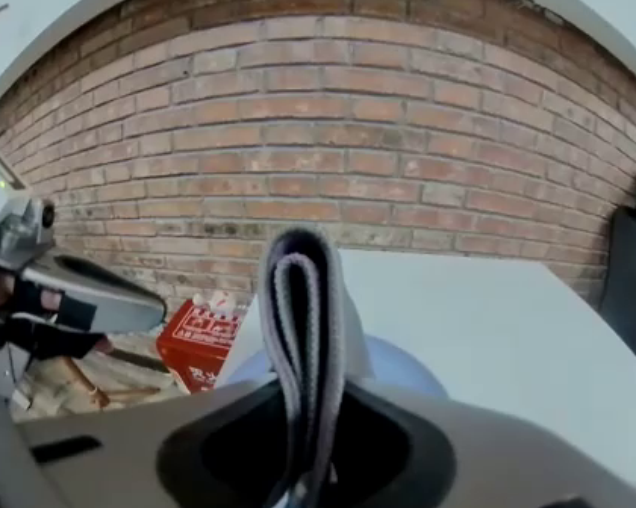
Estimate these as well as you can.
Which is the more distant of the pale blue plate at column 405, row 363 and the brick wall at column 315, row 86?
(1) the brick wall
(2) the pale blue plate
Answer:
1
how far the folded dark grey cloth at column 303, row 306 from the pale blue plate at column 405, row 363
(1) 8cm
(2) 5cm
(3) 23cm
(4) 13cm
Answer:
3
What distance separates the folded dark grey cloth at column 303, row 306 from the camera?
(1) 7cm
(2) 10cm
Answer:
2
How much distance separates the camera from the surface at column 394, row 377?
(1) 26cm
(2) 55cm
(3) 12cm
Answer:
1
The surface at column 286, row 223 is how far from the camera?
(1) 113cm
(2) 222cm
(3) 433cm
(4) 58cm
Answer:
4
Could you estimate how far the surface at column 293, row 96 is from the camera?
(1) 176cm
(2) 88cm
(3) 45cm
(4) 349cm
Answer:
3
